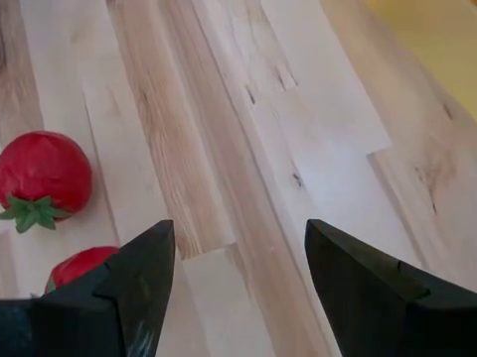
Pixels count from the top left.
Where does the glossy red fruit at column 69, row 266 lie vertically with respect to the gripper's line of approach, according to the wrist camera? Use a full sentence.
In the wrist camera image, the vertical offset of the glossy red fruit at column 69, row 266 from the gripper's pointing line is 62 millimetres down.
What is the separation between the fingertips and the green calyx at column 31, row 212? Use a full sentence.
Distance from the claw tips to the green calyx at column 31, row 212 is estimated at 173 millimetres.
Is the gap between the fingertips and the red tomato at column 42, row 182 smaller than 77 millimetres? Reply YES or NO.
NO
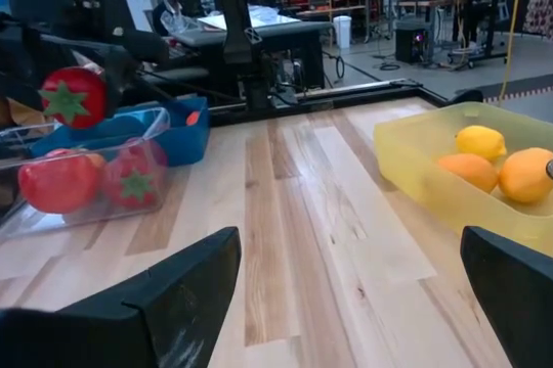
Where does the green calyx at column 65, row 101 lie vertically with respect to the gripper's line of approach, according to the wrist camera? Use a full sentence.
In the wrist camera image, the vertical offset of the green calyx at column 65, row 101 from the gripper's pointing line is 15 millimetres up.
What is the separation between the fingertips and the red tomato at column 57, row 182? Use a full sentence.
Distance from the claw tips to the red tomato at column 57, row 182 is estimated at 432 millimetres.
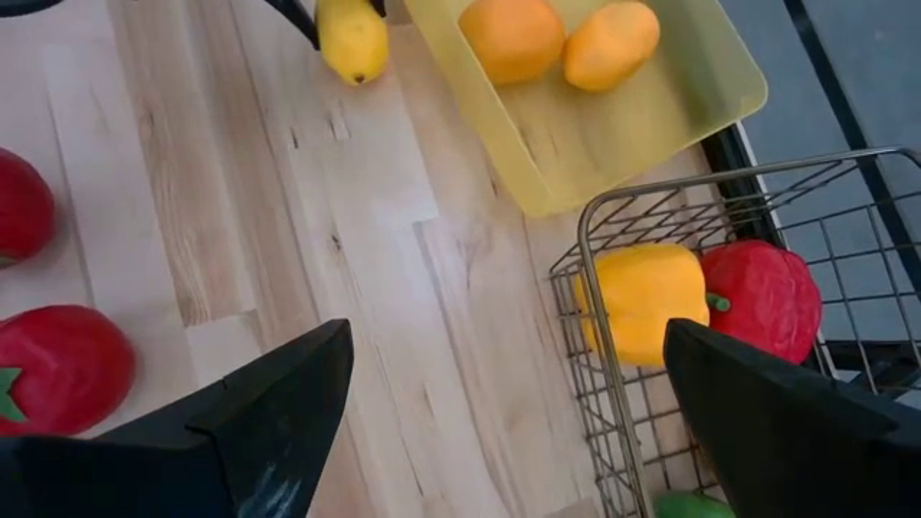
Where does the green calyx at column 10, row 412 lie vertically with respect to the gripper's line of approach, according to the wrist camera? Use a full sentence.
In the wrist camera image, the vertical offset of the green calyx at column 10, row 412 from the gripper's pointing line is 82 millimetres down.
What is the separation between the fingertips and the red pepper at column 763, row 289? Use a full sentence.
Distance from the claw tips to the red pepper at column 763, row 289 is estimated at 250 millimetres.
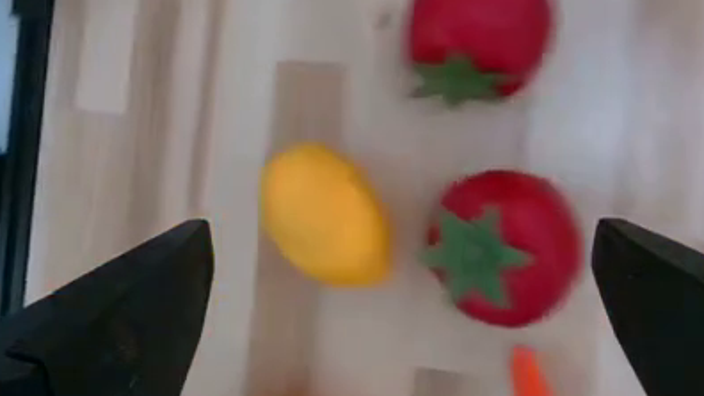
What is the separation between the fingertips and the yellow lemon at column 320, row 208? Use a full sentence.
Distance from the claw tips to the yellow lemon at column 320, row 208 is estimated at 149 millimetres.
